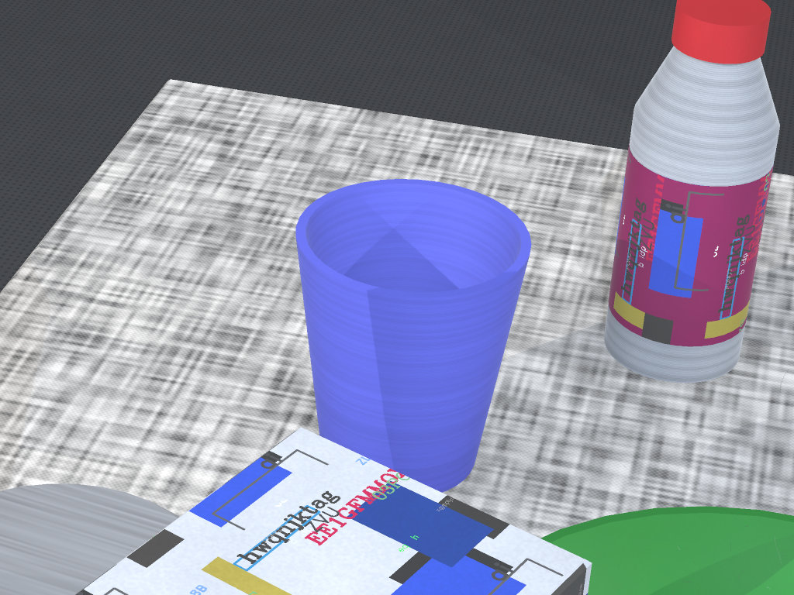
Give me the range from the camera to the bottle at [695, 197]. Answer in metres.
0.640 meters.
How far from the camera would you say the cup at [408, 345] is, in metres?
0.575 meters.
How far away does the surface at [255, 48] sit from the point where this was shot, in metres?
2.627 meters.
